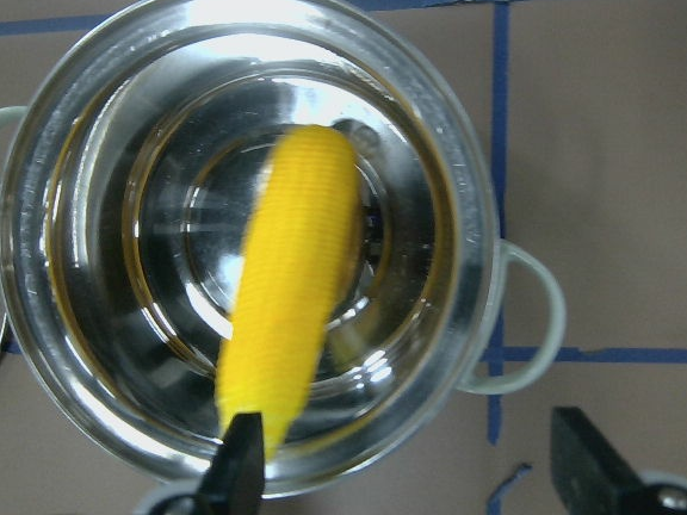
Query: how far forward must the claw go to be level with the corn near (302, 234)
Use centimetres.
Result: Roughly 9.5 centimetres.
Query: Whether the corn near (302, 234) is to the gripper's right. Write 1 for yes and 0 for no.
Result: 0
